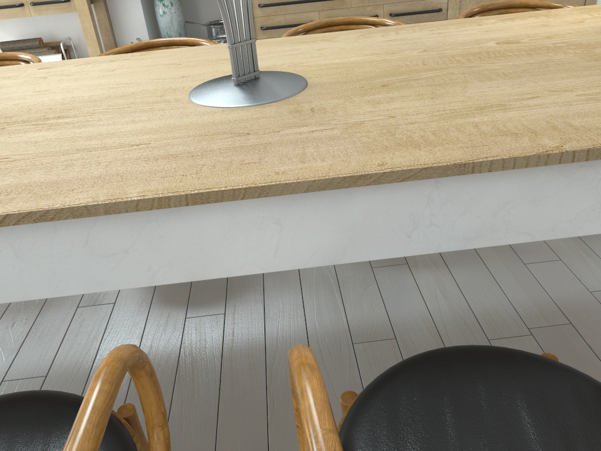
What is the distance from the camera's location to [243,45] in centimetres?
111

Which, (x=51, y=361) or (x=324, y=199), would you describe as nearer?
(x=324, y=199)

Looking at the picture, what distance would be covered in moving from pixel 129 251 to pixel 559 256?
1566 mm

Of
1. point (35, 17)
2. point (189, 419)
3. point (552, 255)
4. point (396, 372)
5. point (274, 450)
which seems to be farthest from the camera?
point (35, 17)

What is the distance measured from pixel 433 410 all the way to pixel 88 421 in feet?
1.54

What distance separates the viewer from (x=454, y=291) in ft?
5.66

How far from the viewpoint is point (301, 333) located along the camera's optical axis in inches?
63.5

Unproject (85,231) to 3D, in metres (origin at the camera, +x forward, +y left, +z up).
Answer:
(0.80, 0.33, -0.03)

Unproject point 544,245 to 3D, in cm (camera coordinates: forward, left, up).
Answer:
(191, -90, -13)

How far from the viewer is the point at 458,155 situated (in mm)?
764

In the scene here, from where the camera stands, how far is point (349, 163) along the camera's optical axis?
77 centimetres

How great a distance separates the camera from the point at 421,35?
1.48 m

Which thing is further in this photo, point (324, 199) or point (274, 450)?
point (274, 450)

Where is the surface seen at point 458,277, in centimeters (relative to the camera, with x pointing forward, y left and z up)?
(179, -54, -23)

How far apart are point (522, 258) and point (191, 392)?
1.21 metres

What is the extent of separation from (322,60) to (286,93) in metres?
0.29

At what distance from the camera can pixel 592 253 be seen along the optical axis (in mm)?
1839

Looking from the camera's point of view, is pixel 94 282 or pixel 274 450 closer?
pixel 94 282

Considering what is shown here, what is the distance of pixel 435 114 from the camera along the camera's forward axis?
920mm

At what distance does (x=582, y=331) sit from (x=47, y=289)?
1426 mm

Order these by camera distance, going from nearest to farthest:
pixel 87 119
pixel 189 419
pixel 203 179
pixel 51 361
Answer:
1. pixel 203 179
2. pixel 87 119
3. pixel 189 419
4. pixel 51 361

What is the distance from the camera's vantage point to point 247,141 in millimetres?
883

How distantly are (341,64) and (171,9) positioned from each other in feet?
11.2
